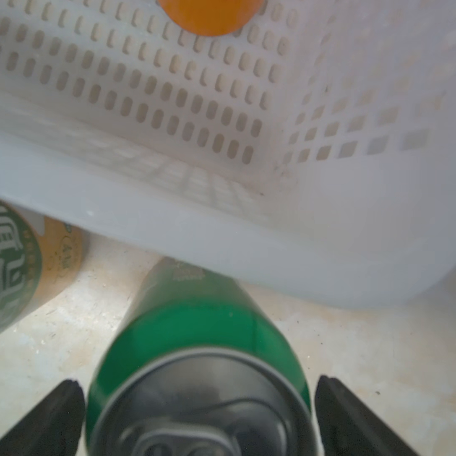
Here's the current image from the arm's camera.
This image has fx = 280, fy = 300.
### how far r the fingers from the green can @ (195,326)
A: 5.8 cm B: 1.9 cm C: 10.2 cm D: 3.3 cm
D

